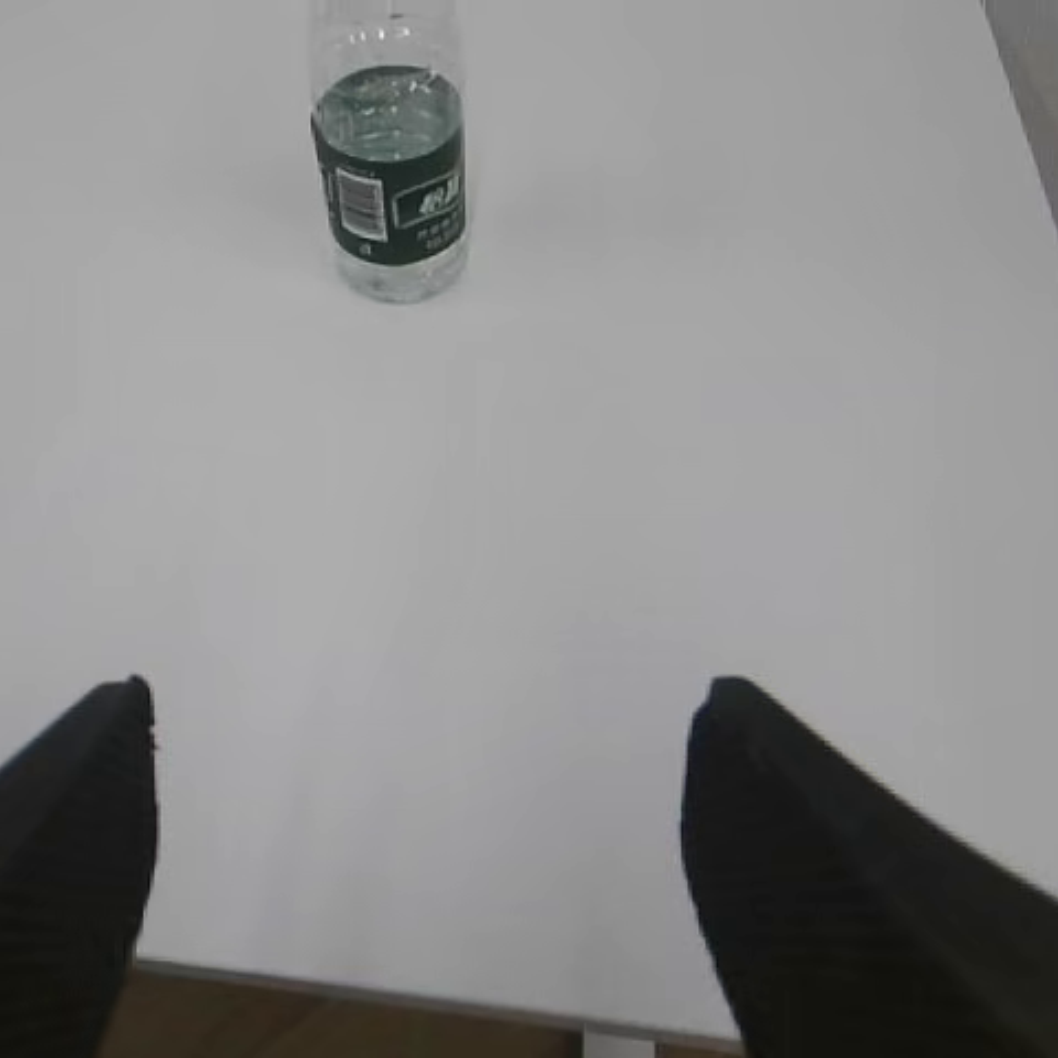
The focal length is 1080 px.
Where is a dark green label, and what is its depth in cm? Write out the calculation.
Location: (397, 210)
Edge pixels: (327, 192), (463, 192)
Span in the image = 463 − 327 = 136 px
Actual span ≈ 5.7 cm
Distance = focal length × actual span / span in the image = 1080 × 5.7 / 136 = 45.3 cm
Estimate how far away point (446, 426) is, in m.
0.441
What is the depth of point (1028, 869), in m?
0.331
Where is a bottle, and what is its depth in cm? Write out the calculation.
Location: (386, 56)
Edge pixels: (319, 153), (464, 148)
Span in the image = √((464 − 319)² + (153 − 148)²) = 145 px
Actual span ≈ 5.8 cm
Distance = focal length × actual span / span in the image = 1080 × 5.8 / 145 = 43.2 cm
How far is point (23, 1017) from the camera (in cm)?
8.4
